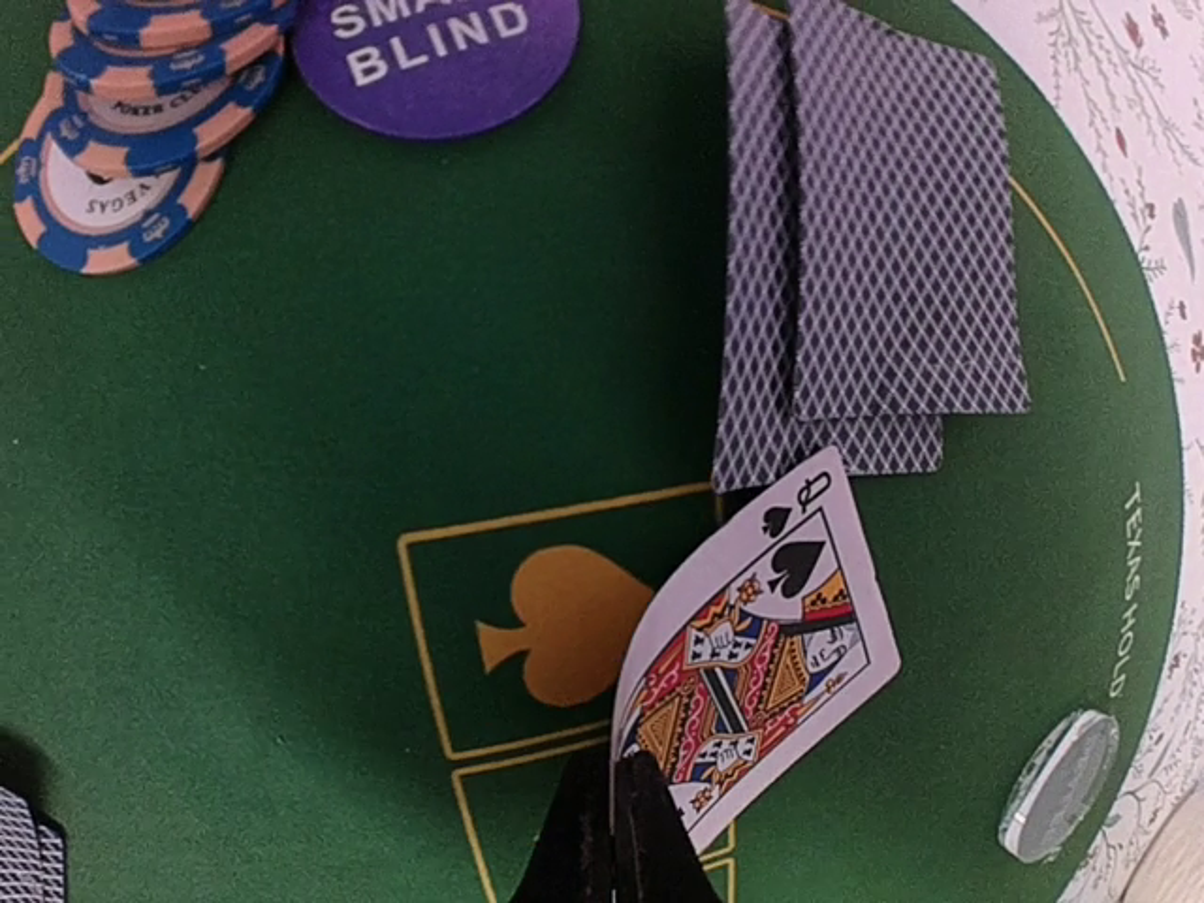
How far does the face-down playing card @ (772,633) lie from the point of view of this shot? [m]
0.105

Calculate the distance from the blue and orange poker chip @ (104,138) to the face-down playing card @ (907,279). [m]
0.135

